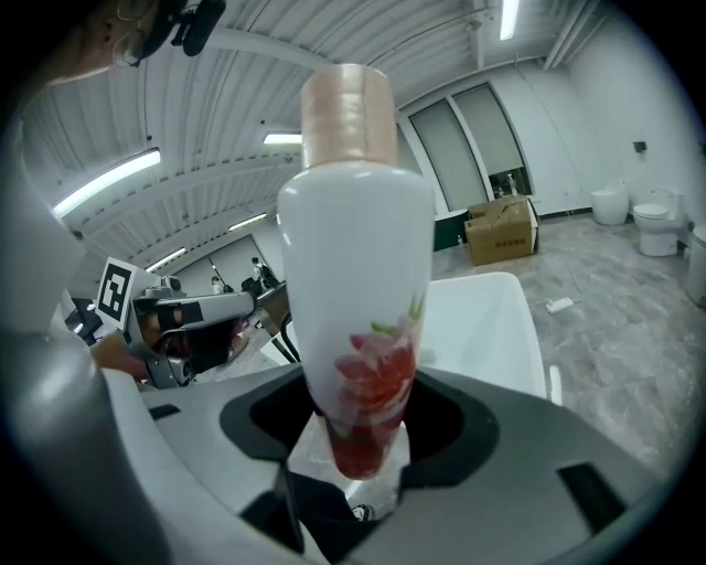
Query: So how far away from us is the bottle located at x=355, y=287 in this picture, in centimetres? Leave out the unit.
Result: 6.3
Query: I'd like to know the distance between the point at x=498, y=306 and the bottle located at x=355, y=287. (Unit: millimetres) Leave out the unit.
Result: 991
